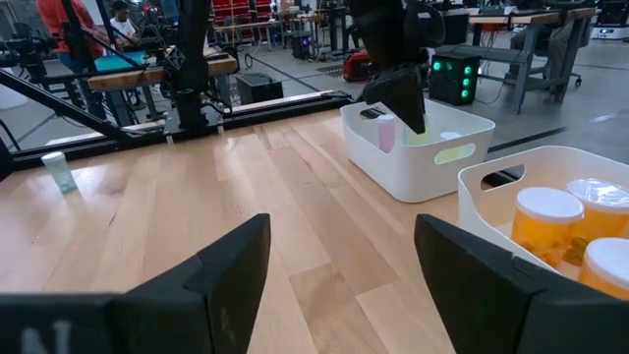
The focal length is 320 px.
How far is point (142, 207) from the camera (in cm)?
44.7
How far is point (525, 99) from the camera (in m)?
2.877
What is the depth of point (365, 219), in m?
0.380
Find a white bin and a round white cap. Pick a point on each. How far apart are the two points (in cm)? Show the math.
White bin: at (416, 178), depth ≈ 37.7 cm
Round white cap: at (601, 195), depth ≈ 26.2 cm
Offset across the image ≈ 11.9 cm
Depth offset = 37.7 - 26.2 = 11.5 cm
Straight-line distance = √(offset across the image² + depth offset²) = √(11.9² + 11.5²) = 16.5 cm
